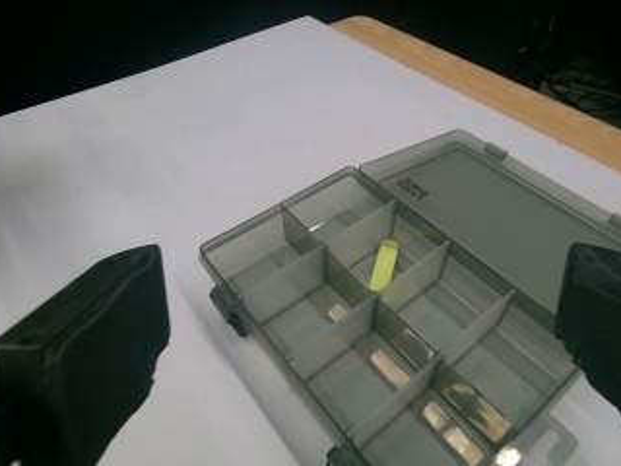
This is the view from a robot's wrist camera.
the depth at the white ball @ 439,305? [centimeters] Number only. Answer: not in view
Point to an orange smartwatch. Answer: orange smartwatch not found
How far does the camera sit from the surface at 28,237? [centimeters] Number only. Answer: 34.1
